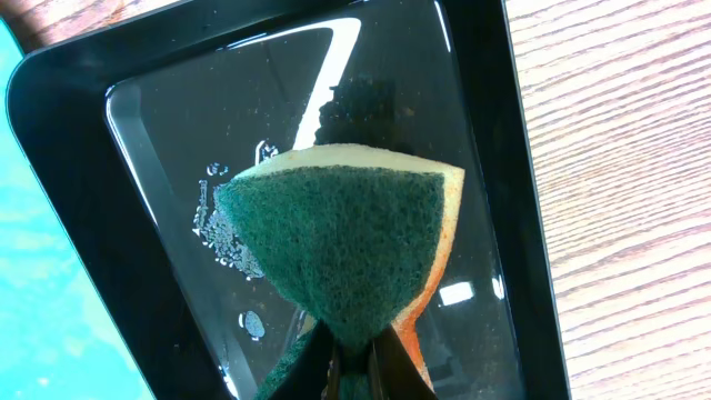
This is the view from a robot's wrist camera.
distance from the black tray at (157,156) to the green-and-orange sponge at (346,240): 0.145 m
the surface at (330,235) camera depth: 0.075 m
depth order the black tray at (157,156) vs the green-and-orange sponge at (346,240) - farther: The black tray
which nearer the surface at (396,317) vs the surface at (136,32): The surface at (396,317)
